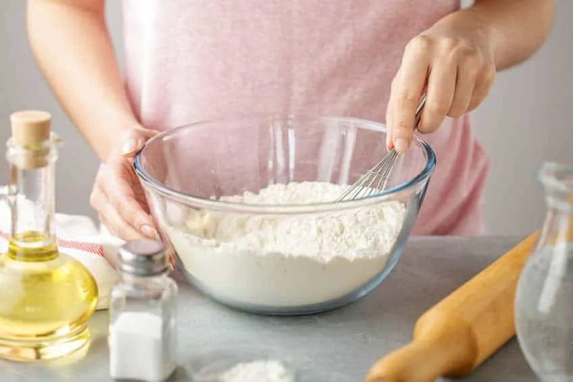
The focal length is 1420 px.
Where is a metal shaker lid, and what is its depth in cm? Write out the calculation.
Location: (142, 257)
Opposite edges: (118, 259), (166, 257)
Size in the image = sqrt((166 - 118)^2 + (259 - 257)^2) = 48 px
True size ≈ 3.3 cm
Distance from the camera = focal length * true size / size in the image = 1420 * 3.3 / 48 = 97.6 cm
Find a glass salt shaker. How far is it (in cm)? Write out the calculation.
Location: (142, 314)
Opposite edges: (140, 380), (144, 240)
Size in the image = sqrt((144 - 140)^2 + (380 - 240)^2) = 140 px
True size ≈ 9.8 cm
Distance from the camera = focal length * true size / size in the image = 1420 * 9.8 / 140 = 99.4 cm
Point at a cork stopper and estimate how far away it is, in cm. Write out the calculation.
Location: (31, 138)
Opposite edges: (30, 110), (32, 168)
Size in the image = sqrt((32 - 30)^2 + (168 - 110)^2) = 58 px
True size ≈ 4.1 cm
Distance from the camera = focal length * true size / size in the image = 1420 * 4.1 / 58 = 100.4 cm
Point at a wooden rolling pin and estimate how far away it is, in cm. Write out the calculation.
Location: (461, 325)
Opposite edges: (367, 380), (536, 241)
Size in the image = sqrt((536 - 367)^2 + (380 - 241)^2) = 219 px
True size ≈ 15.8 cm
Distance from the camera = focal length * true size / size in the image = 1420 * 15.8 / 219 = 102.4 cm
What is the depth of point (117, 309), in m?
0.993
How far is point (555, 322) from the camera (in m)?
0.948
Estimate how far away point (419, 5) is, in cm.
136.8
